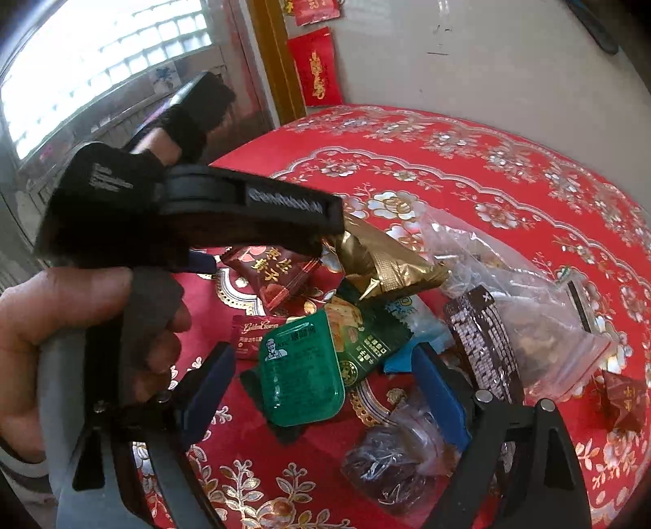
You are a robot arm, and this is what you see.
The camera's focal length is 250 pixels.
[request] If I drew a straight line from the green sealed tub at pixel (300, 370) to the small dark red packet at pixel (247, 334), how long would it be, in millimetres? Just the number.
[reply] 68
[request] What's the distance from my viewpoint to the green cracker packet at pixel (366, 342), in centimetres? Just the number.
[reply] 12.7
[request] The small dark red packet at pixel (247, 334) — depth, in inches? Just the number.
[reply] 6.6
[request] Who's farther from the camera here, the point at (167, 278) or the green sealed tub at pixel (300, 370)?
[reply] green sealed tub at pixel (300, 370)
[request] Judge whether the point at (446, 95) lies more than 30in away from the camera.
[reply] No.
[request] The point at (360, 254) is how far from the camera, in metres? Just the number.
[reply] 0.122
